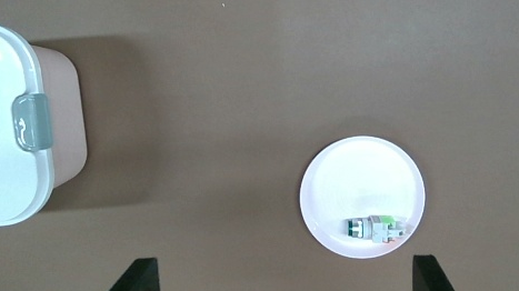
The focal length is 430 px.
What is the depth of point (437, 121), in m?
0.64
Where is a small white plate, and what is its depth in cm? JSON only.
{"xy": [362, 176], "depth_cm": 64.1}
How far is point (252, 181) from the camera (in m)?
0.65
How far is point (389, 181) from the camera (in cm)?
64.1
